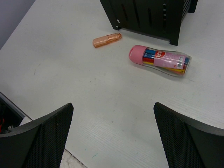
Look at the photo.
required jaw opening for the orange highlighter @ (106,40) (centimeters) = 2.4
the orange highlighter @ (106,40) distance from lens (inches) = 15.1
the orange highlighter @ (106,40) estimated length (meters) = 0.084
